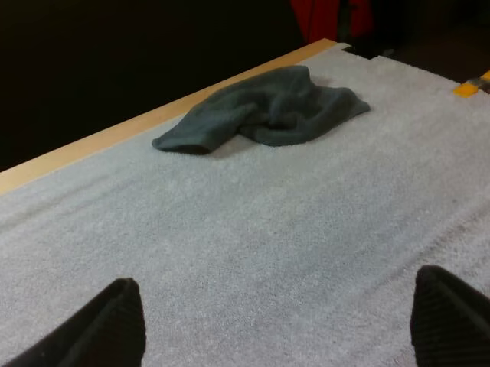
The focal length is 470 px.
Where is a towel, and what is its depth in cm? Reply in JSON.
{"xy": [276, 107], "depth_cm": 67.9}
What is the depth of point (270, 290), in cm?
46.2
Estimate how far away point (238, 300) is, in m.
0.457
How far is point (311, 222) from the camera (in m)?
0.529
